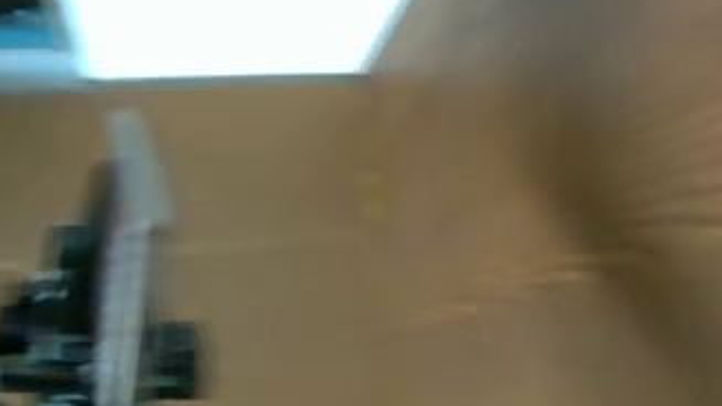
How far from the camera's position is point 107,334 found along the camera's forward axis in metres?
0.306

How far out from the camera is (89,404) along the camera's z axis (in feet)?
1.025

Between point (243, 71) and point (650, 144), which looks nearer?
point (650, 144)

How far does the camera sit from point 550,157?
534 mm

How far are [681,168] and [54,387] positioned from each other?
0.343 m

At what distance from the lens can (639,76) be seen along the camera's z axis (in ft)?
1.437

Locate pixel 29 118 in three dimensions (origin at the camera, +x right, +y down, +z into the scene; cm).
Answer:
(-40.9, -10.4, 87.9)

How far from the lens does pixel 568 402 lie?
519mm

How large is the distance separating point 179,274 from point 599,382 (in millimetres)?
548

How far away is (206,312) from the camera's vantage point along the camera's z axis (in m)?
0.869

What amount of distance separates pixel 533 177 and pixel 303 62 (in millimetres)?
464

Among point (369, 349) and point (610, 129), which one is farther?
point (369, 349)

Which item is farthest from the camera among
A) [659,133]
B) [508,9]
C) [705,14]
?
[508,9]

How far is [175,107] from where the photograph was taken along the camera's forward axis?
923 millimetres

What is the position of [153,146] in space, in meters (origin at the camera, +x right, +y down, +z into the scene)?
(-0.262, -0.070, 0.903)

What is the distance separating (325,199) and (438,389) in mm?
299

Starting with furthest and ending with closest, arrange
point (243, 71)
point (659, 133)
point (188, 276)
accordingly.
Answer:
point (243, 71)
point (188, 276)
point (659, 133)

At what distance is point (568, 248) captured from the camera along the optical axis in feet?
1.687

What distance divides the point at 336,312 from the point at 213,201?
210 millimetres

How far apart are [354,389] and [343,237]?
19.5 cm

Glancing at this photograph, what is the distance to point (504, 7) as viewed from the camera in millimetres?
593

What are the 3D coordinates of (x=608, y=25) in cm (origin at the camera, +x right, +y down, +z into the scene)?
(15.3, -10.9, 46.5)

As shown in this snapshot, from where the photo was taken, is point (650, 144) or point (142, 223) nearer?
point (142, 223)
